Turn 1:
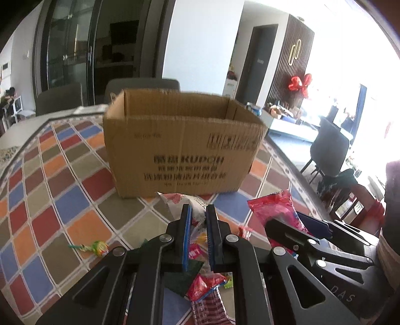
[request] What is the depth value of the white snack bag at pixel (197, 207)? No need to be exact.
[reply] roughly 13 cm
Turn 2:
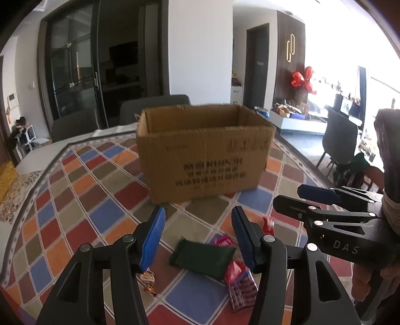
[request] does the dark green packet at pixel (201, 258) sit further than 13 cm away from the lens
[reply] yes
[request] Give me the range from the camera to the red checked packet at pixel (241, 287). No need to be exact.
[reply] roughly 16 cm
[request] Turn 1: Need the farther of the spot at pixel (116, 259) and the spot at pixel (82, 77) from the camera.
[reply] the spot at pixel (82, 77)
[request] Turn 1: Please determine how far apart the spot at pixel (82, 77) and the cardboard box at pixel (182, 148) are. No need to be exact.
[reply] roughly 167 cm
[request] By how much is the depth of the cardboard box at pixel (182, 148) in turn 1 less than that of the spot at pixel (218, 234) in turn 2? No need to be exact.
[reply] 5 cm
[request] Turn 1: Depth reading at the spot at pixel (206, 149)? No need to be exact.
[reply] roughly 21 cm
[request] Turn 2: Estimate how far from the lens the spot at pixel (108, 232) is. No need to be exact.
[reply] roughly 23 cm
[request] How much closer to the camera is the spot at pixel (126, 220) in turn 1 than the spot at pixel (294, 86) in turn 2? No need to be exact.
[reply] 175 cm
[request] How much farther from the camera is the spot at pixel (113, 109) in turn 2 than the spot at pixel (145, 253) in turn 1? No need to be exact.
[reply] 277 cm
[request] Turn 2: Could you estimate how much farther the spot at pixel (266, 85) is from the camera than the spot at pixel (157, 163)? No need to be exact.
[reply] roughly 204 cm
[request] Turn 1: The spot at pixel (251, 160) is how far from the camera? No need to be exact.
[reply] roughly 24 cm
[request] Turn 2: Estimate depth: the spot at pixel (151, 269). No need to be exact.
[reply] roughly 19 cm
